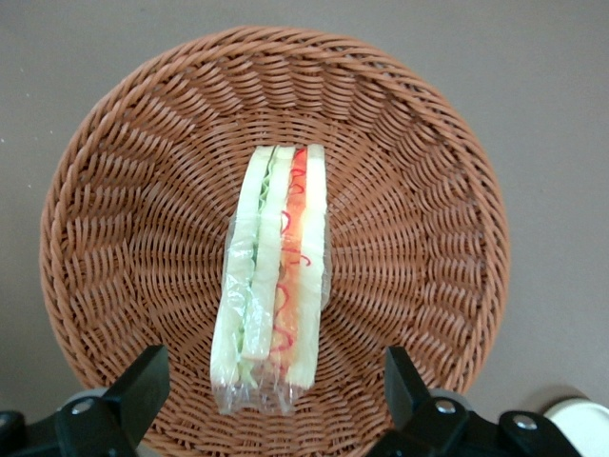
Operator: distance camera pixel x=67, y=97
(A) 78.2 centimetres
(B) 45.6 centimetres
(C) 26.6 centimetres
(D) 15.5 centimetres
Robot: (C) 26.6 centimetres
Operator: Depth-wise, which is further back, pixel x=317, y=424 or pixel x=88, y=432?
(A) pixel x=88, y=432
(B) pixel x=317, y=424
Robot: (B) pixel x=317, y=424
Operator: What depth would a depth sensor at the camera report for pixel x=153, y=134?
(A) 24.2 centimetres
(B) 33.9 centimetres
Robot: (A) 24.2 centimetres
Operator: Give the depth of pixel x=236, y=118 relative to the camera.
(A) 89.3 centimetres
(B) 48.0 centimetres
(C) 25.8 centimetres
(D) 13.9 centimetres
Robot: (C) 25.8 centimetres
Operator: What distance is pixel x=375, y=179 from the camera at?
(A) 26.3 centimetres
(B) 54.4 centimetres
(C) 12.7 centimetres
Robot: (A) 26.3 centimetres
Operator: How far into the scene is pixel x=94, y=260, counting from the camera?
(A) 24.8 centimetres
(B) 105.7 centimetres
(C) 65.2 centimetres
(D) 40.3 centimetres
Robot: (A) 24.8 centimetres
